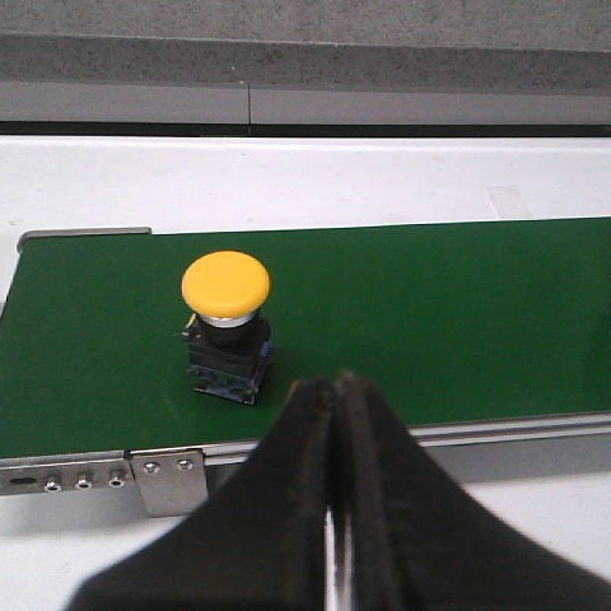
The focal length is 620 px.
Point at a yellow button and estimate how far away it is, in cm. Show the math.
Position in the image: (227, 283)
Opposite edges: (182, 284), (270, 284)
Apparent span = 270 - 182 = 88 px
Physical span: about 3.9 cm
Distance = focal length * physical span / apparent span = 620 * 3.9 / 88 = 27.5 cm
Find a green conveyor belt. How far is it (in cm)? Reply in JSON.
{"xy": [476, 321], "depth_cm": 36.4}
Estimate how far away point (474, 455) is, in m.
0.384
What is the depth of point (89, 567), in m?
0.325
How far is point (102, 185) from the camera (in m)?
0.526
